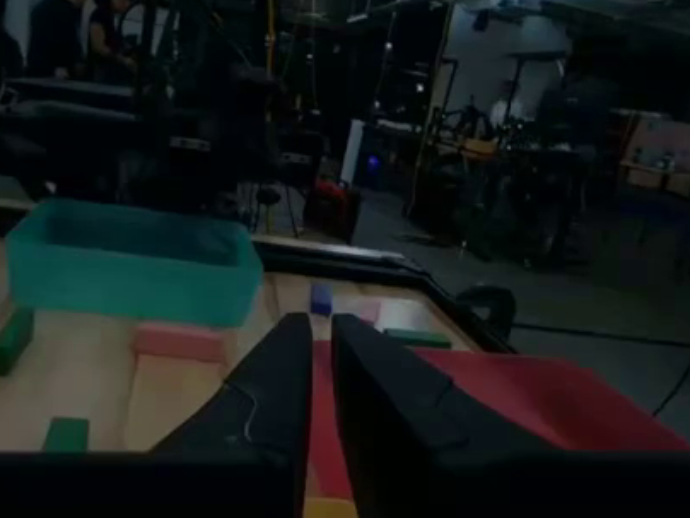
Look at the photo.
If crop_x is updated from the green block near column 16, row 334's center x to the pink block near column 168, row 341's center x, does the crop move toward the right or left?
right
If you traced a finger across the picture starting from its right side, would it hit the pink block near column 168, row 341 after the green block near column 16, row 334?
no
